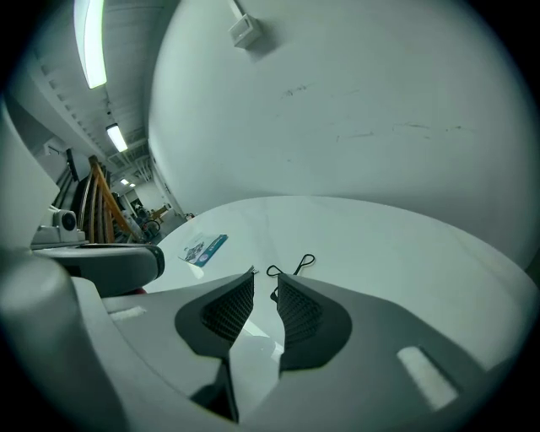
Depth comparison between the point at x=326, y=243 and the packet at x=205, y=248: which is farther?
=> The packet at x=205, y=248 is further.
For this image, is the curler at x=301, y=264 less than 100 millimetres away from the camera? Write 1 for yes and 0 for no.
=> 0
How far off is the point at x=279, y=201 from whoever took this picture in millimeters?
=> Around 446 millimetres.
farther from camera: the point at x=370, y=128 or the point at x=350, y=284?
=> I think the point at x=370, y=128.
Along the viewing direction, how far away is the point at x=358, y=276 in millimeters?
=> Roughly 147 millimetres.
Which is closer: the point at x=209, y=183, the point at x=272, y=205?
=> Pretty sure it's the point at x=272, y=205.
